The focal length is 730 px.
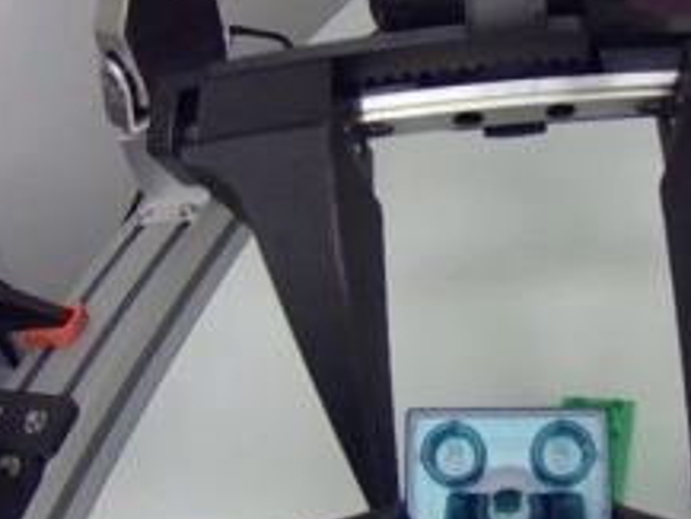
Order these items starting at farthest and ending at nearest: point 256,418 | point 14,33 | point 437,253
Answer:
1. point 14,33
2. point 437,253
3. point 256,418

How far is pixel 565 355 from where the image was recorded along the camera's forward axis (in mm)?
340

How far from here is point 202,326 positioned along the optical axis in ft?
1.459

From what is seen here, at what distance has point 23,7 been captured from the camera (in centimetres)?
133.9

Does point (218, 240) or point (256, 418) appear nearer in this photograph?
point (256, 418)

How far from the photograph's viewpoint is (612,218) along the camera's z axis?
16.39 inches

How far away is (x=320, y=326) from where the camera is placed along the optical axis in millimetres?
134

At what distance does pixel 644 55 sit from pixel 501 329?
0.804 ft

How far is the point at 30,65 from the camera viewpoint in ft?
4.522

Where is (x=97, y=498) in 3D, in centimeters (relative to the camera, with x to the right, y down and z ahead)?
(-13.6, 12.0, 35.4)

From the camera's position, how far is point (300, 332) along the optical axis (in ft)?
0.444

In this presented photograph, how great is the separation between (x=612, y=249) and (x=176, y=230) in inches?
10.81

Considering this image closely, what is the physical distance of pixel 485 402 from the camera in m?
0.332

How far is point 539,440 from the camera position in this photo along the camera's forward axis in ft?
0.333

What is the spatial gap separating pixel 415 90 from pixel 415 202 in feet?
1.105

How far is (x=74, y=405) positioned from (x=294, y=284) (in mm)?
259

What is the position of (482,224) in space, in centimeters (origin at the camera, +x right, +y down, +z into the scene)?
(8.5, -2.2, 44.7)

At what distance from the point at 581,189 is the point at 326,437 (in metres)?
0.232

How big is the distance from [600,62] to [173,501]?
29.0cm

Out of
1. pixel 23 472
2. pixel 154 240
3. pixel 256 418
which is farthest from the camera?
pixel 154 240

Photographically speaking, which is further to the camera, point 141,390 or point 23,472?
point 141,390

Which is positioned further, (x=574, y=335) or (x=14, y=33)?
(x=14, y=33)

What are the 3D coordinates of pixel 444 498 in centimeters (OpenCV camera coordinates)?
(1.4, 3.5, 10.2)
